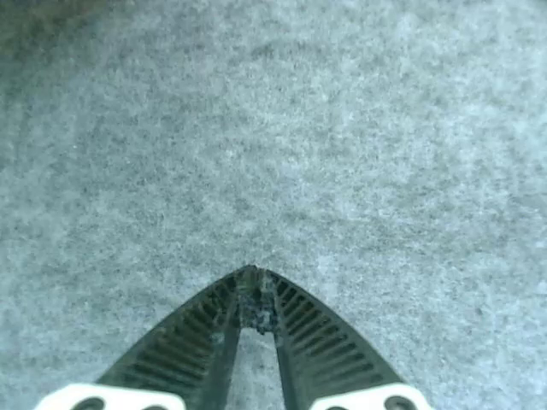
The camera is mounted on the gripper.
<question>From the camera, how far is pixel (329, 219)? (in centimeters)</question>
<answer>I'd estimate 14.0 centimeters.</answer>
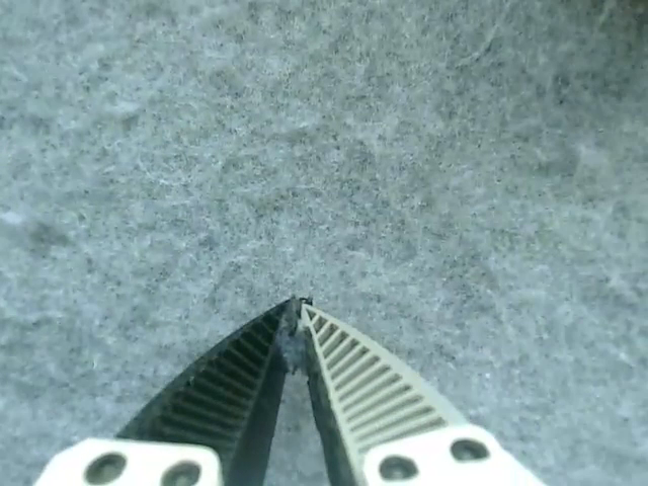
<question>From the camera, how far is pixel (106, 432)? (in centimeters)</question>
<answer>I'd estimate 13.0 centimeters.</answer>
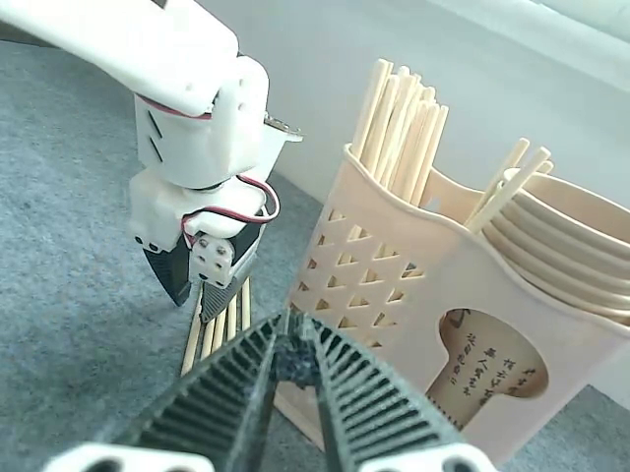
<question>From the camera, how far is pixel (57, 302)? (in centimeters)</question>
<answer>I'd estimate 27.0 centimeters.</answer>
